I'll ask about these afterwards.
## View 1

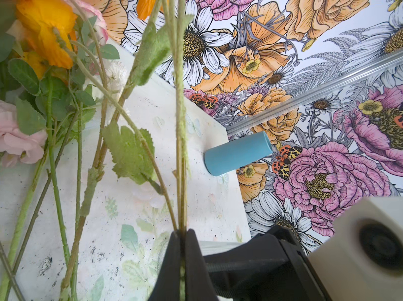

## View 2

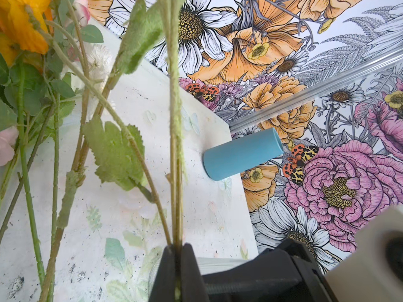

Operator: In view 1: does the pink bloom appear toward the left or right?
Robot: right
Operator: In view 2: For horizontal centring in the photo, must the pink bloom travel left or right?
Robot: left
